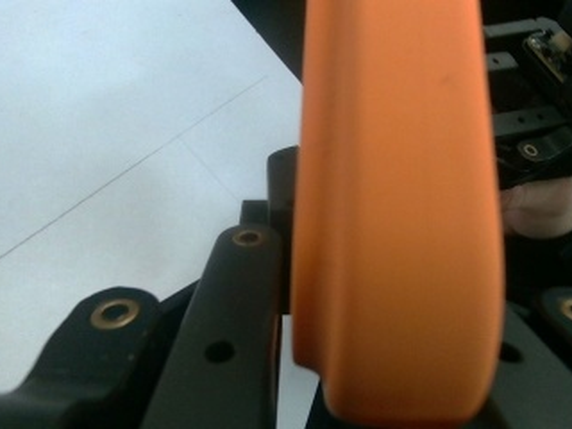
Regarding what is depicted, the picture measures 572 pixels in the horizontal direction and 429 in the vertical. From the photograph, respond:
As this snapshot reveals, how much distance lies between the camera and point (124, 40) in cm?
30.9

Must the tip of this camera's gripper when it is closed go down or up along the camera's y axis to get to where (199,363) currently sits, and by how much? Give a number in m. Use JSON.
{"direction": "down", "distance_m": 0.026}

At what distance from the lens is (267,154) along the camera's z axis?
0.374m

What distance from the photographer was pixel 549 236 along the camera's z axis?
0.675 ft

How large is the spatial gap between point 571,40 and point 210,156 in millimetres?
239

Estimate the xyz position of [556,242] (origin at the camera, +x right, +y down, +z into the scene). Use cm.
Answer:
(14.6, 1.5, 20.8)

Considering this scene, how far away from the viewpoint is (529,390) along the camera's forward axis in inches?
2.05

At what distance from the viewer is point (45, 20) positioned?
0.263m

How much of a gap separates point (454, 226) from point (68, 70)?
0.284 meters

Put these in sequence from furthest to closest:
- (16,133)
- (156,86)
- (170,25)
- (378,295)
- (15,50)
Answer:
1. (170,25)
2. (156,86)
3. (15,50)
4. (16,133)
5. (378,295)

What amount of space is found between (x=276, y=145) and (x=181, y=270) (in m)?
0.186

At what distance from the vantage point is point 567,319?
0.064 m

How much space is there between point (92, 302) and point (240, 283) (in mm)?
27

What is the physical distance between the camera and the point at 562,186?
6.96 inches

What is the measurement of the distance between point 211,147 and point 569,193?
24.5 cm

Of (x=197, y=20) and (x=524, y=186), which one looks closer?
(x=524, y=186)

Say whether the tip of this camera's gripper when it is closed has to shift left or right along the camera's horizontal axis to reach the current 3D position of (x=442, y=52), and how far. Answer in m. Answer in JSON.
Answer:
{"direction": "right", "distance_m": 0.018}

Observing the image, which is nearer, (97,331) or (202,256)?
(97,331)

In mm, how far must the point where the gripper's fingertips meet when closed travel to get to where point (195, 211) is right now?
184

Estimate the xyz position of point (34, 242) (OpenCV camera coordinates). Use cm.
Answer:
(-12.7, 1.4, 19.5)

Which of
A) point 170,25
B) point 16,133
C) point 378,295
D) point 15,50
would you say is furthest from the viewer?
point 170,25

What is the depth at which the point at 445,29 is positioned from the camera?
56 mm

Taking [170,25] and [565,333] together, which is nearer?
[565,333]

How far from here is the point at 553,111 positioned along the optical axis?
6.09 inches

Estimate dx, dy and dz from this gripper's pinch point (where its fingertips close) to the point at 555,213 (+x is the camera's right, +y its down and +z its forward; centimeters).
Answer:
(12.7, 0.4, 8.1)

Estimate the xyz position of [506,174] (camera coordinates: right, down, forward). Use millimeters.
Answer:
(86, -16, 151)
